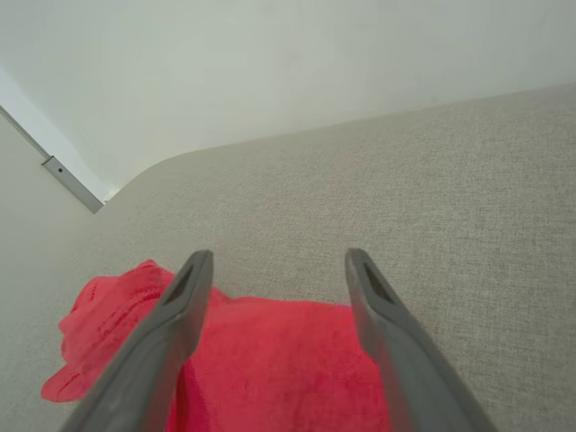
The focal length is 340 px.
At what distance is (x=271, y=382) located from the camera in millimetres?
131

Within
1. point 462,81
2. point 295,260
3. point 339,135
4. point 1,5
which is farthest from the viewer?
point 1,5

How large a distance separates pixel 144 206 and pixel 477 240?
33.9 cm

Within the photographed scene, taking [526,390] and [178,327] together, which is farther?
[526,390]

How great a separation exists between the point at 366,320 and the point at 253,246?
165mm

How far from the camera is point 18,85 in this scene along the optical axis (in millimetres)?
840

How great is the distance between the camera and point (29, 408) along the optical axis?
236mm

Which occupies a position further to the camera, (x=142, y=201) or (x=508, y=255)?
(x=142, y=201)

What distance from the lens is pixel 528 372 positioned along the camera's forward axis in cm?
12.1

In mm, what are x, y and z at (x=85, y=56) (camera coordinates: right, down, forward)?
(-402, -318, 665)

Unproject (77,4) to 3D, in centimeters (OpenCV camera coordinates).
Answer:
(-37.0, -37.2, 58.3)

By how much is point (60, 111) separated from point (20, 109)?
0.110 meters

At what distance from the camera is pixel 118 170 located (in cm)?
92.1

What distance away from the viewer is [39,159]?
35.91 inches

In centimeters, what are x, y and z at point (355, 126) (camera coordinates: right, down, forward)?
(6.6, -8.7, 32.6)

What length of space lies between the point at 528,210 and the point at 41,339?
1.253ft

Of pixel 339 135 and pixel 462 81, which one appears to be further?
pixel 462 81

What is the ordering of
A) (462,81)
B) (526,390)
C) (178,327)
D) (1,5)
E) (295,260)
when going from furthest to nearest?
(1,5), (462,81), (295,260), (526,390), (178,327)

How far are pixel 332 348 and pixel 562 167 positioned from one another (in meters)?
0.165

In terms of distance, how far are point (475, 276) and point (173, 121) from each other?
665mm

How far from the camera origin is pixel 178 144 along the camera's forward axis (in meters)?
0.736

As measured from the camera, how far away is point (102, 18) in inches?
22.92

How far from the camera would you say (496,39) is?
371 millimetres
